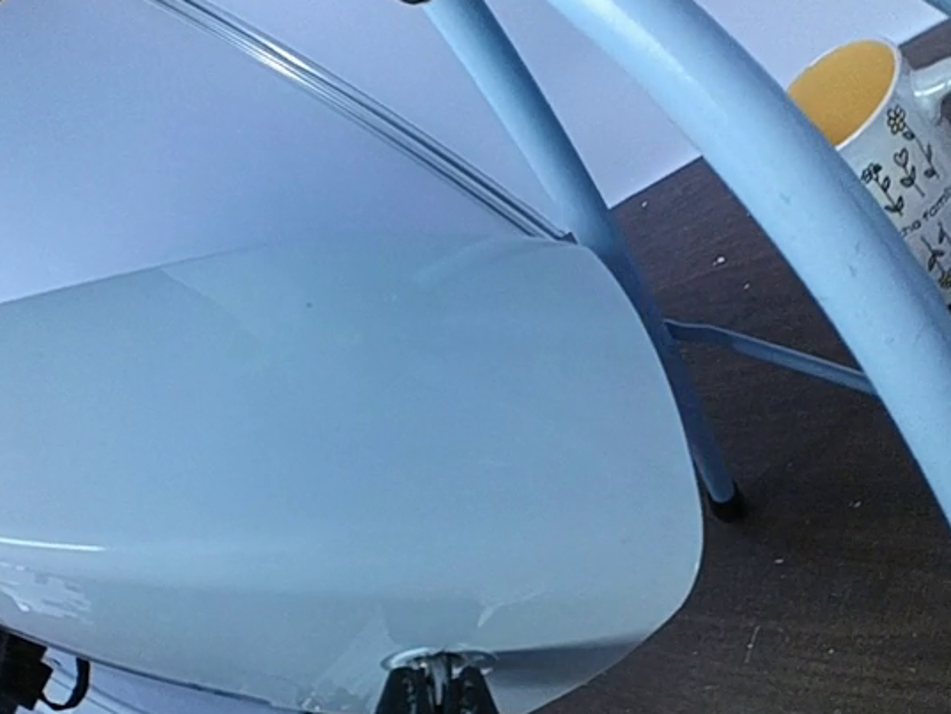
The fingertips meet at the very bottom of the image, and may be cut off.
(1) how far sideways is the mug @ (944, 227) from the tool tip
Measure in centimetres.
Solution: right by 23.0
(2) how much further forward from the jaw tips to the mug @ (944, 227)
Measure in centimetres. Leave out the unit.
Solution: 14.3
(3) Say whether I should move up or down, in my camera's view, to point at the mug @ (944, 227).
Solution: up
